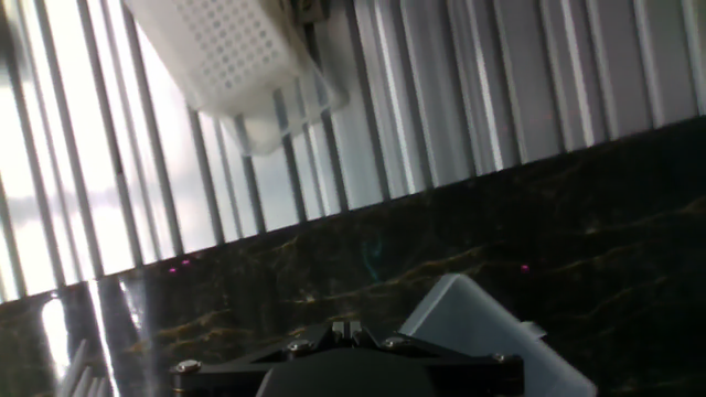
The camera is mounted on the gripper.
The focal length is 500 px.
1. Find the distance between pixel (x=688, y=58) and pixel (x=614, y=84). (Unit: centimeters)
6.4
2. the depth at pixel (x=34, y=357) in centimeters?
47.5
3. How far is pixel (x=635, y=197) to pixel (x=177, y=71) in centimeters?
39.7
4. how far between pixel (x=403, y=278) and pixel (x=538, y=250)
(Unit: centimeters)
12.2
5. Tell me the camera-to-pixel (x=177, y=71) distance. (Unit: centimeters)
39.0
